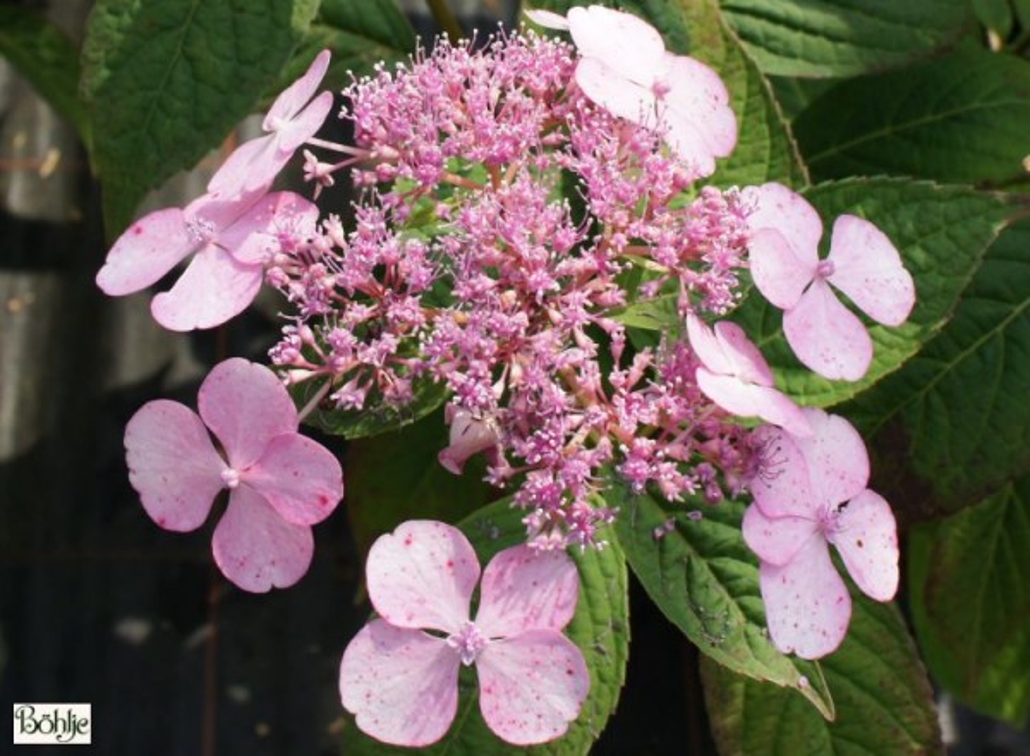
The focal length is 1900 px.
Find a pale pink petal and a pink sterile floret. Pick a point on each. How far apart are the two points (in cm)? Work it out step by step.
Pale pink petal: at (172, 464), depth ≈ 23.5 cm
Pink sterile floret: at (807, 530), depth ≈ 23.2 cm
Offset in the image plane ≈ 7.8 cm
Depth offset = 23.5 - 23.2 = 0.3 cm
Straight-line distance = sqrt(offset in the image plane^2 + depth offset^2) = sqrt(7.8^2 + 0.3^2) = 7.8 cm
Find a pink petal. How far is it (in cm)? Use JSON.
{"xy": [400, 684], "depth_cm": 22.7}
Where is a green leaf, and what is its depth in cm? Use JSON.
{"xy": [927, 255], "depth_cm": 26.0}
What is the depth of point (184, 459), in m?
0.235
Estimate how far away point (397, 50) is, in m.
0.323
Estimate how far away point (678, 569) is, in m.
0.254
